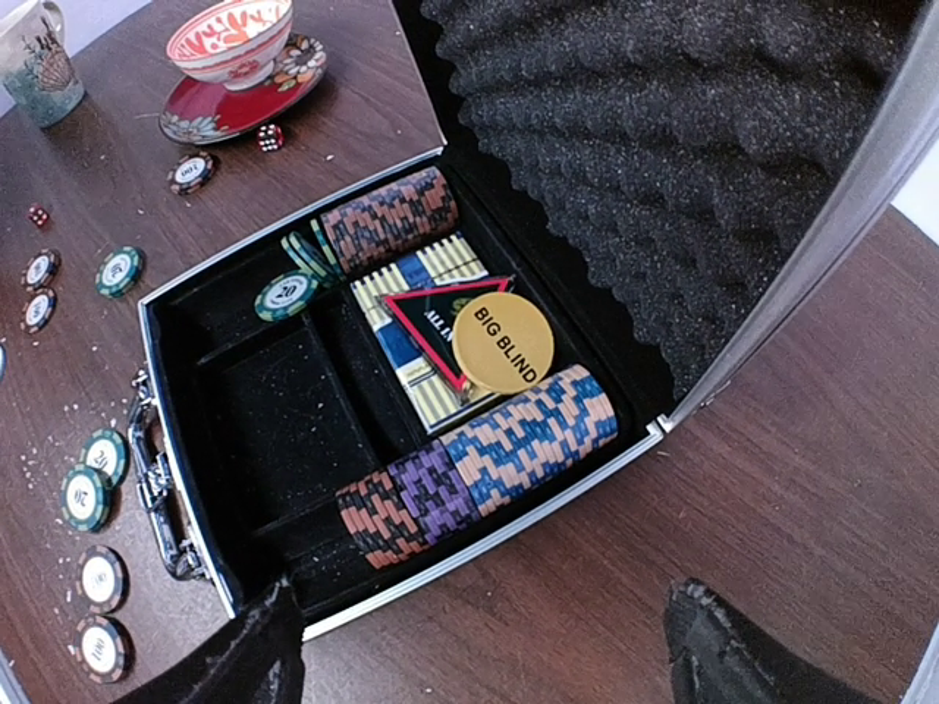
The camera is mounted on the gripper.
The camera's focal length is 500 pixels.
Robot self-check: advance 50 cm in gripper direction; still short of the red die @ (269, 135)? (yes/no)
no
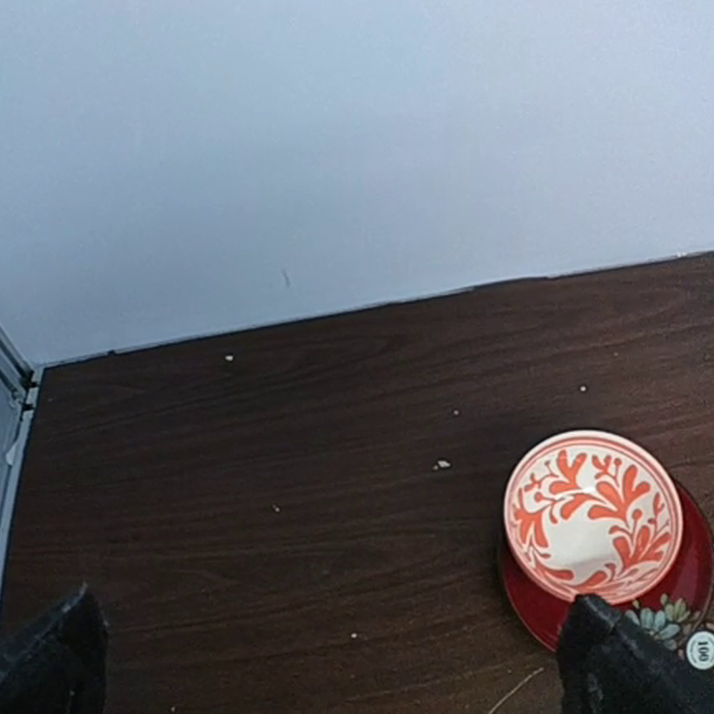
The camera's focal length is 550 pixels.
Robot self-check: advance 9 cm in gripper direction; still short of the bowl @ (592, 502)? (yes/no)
yes
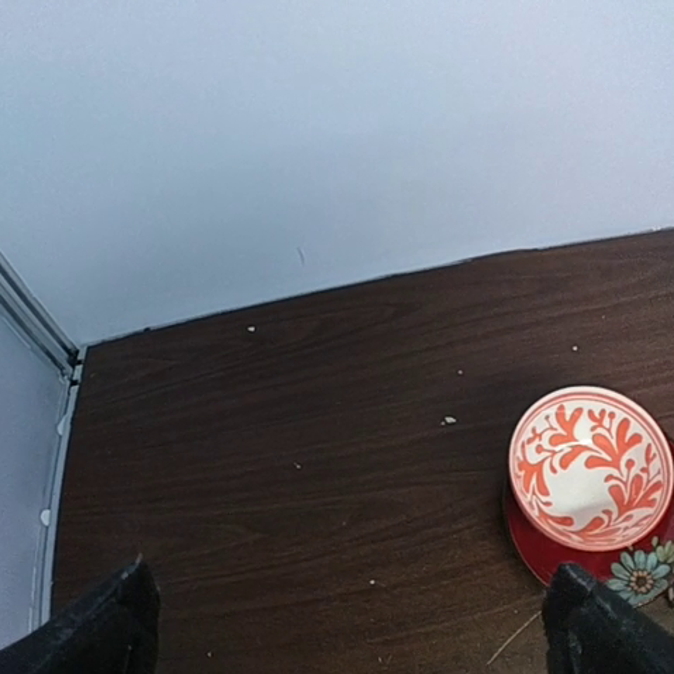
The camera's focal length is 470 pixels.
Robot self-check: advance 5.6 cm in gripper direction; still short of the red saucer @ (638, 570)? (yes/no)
yes
